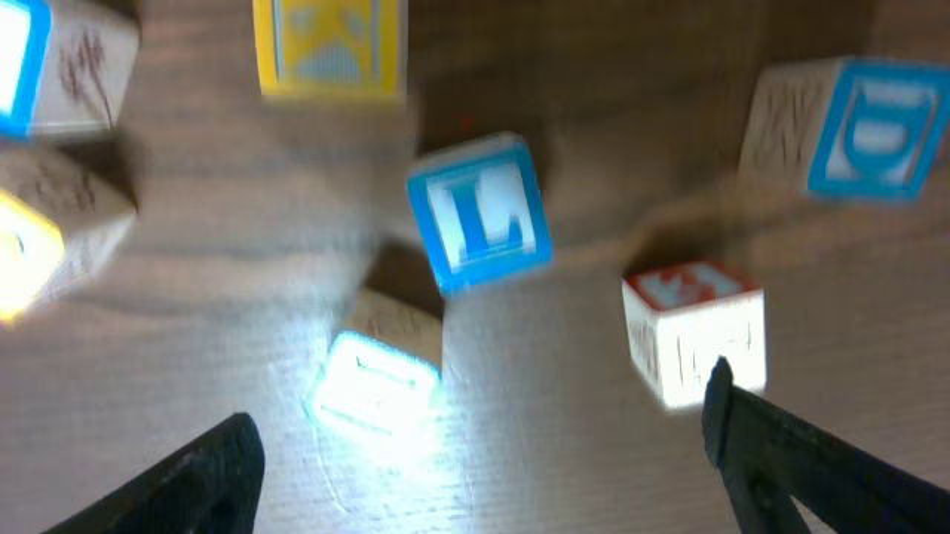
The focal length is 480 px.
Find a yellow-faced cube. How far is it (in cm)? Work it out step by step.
Pixel: (331, 42)
Edge pixels: (257, 51), (404, 51)
Size in pixels = 404 - 257 = 147 px
Physical size ≈ 3.1 cm
Distance from the camera = focal length * physical size / size in pixels = 480 * 3.1 / 147 = 10.1 cm
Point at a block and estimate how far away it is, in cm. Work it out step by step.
Pixel: (472, 183)
Edge pixels: (421, 229), (539, 195)
Size in pixels = sqrt((539 - 421)^2 + (229 - 195)^2) = 123 px
Physical size ≈ 2.9 cm
Distance from the camera = focal length * physical size / size in pixels = 480 * 2.9 / 123 = 11.3 cm
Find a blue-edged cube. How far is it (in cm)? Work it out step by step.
Pixel: (377, 384)
Edge pixels: (362, 428), (406, 305)
Size in pixels = sqrt((406 - 362)^2 + (428 - 305)^2) = 131 px
Physical size ≈ 3.8 cm
Distance from the camera = focal length * physical size / size in pixels = 480 * 3.8 / 131 = 13.9 cm
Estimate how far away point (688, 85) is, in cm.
13.8
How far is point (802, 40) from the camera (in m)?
0.14
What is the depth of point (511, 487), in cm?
18.1
